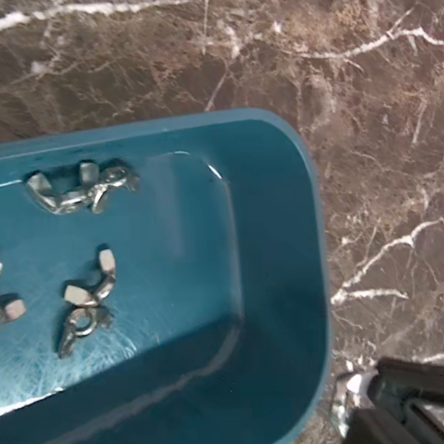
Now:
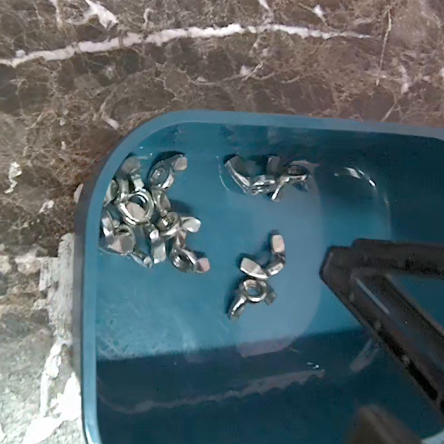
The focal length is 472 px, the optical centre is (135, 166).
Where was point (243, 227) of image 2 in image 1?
[63, 250]
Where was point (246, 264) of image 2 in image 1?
[71, 293]
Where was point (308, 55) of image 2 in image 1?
[117, 34]
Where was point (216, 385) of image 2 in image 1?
[57, 434]
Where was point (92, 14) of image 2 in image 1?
out of view
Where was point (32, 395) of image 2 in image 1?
out of view
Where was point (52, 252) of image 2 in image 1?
out of view
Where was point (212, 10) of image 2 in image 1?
out of view
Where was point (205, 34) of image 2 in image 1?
out of view
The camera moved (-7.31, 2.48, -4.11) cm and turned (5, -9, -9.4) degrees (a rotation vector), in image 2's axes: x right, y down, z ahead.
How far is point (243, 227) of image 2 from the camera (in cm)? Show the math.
Match in image 1: (63, 250)
Lens distortion: small, but non-square pixels can throw off triangulation
Depth by eye ~ 28.6 cm
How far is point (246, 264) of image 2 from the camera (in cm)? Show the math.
Match in image 1: (71, 293)
Lens distortion: small, but non-square pixels can throw off triangulation
Depth by eye ~ 28.3 cm
